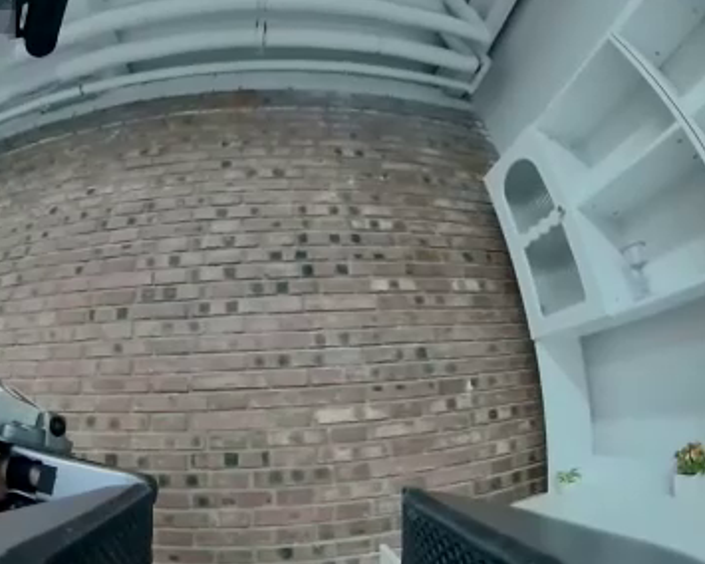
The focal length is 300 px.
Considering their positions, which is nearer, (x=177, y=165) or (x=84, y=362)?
(x=84, y=362)

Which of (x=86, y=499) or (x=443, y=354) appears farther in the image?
(x=443, y=354)

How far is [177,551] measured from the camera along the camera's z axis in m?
0.537

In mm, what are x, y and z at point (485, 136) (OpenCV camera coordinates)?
(730, -785, 1615)

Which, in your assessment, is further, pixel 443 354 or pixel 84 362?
pixel 443 354

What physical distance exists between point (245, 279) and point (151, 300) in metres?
0.313

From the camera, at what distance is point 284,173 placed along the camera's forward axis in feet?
3.732

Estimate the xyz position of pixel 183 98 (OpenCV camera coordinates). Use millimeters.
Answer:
(-725, -910, 1209)

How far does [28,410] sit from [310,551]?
34.25 inches

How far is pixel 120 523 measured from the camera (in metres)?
0.043

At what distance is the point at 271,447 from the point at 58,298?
887 millimetres

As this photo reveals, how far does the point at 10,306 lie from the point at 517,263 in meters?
1.830

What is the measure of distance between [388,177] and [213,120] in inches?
30.67

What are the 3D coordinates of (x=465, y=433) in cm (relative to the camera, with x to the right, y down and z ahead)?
(39.9, 48.1, 93.5)

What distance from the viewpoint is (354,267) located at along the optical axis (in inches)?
41.35

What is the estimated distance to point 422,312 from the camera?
3.466 ft

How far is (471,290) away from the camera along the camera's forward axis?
1157 mm

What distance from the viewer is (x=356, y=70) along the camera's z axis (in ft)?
4.543

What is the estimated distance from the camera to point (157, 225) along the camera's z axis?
36.03 inches

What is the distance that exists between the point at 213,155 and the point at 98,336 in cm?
81.4

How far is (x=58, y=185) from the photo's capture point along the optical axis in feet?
2.856

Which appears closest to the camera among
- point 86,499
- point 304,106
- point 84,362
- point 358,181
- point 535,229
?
point 86,499

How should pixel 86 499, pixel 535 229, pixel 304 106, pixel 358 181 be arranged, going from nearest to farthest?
pixel 86 499, pixel 535 229, pixel 358 181, pixel 304 106
